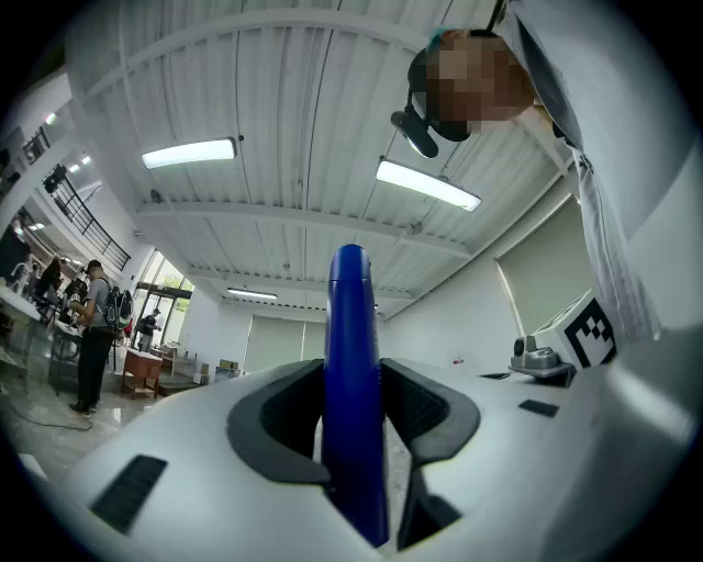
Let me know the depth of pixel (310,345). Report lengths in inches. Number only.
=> 199.0
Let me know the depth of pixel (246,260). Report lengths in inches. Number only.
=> 113.1
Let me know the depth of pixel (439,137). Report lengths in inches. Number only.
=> 44.8
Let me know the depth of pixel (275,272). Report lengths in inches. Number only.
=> 127.7
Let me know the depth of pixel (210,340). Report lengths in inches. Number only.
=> 156.7
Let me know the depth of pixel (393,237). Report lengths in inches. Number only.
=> 83.9
